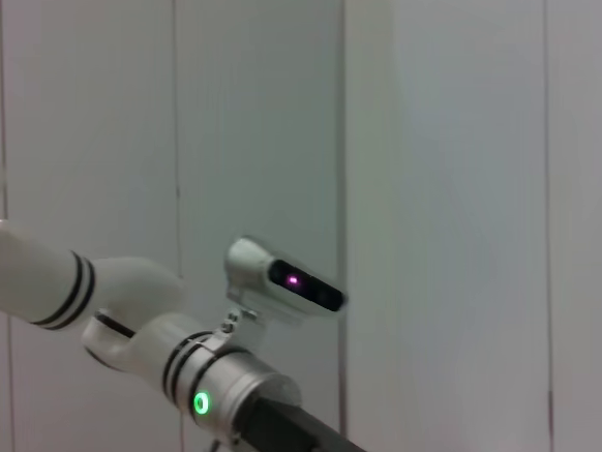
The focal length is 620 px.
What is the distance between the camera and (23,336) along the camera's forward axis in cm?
110.7

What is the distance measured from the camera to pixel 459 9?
0.73 m

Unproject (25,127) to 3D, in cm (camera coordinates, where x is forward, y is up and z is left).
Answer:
(108.8, 16.7, 46.7)

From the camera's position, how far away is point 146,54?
1.11 m

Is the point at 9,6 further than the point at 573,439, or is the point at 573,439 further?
the point at 9,6

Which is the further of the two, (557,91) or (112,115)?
(112,115)

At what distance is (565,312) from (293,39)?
76.1 cm

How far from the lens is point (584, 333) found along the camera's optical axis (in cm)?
54.1

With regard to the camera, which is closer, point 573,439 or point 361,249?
point 573,439

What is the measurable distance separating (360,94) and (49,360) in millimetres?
711

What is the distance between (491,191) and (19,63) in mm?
826

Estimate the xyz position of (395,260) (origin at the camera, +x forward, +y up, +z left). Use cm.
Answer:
(94.6, -5.2, -14.4)

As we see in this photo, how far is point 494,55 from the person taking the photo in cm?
66.3

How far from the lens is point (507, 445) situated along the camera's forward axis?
66.6cm

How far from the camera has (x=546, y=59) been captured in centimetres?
57.7

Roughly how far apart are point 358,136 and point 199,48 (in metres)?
0.32

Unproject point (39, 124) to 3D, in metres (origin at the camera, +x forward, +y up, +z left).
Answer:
(1.091, 0.173, 0.444)

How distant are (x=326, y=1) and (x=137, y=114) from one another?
0.40m

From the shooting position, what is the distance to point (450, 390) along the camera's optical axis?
785mm

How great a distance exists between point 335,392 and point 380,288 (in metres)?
0.29

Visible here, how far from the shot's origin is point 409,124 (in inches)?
34.70
